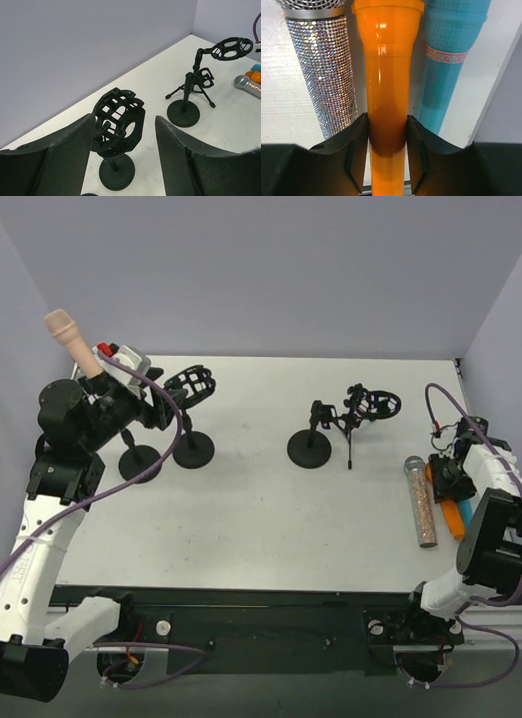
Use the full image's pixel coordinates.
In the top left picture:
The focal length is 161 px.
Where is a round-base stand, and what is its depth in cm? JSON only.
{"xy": [117, 174], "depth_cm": 46.9}
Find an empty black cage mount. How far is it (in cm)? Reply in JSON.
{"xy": [118, 122], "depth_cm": 28.0}
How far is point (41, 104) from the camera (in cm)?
60.0
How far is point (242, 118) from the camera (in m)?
0.545
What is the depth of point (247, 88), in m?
0.587
